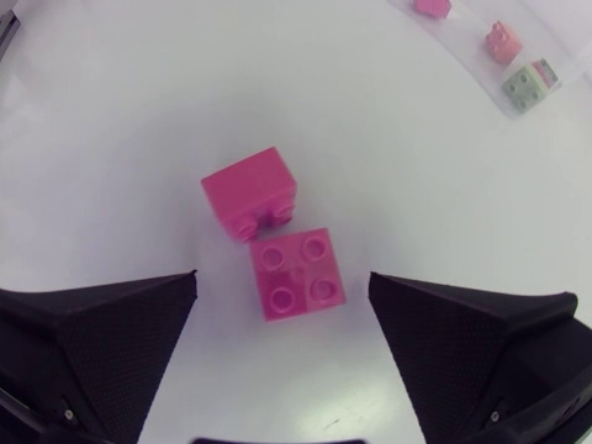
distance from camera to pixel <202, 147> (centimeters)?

~13.7 cm

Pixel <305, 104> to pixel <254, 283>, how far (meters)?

~0.100 m

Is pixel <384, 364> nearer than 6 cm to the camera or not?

nope

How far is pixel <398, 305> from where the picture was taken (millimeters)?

~83 mm

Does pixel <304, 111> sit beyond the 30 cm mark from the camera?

nope

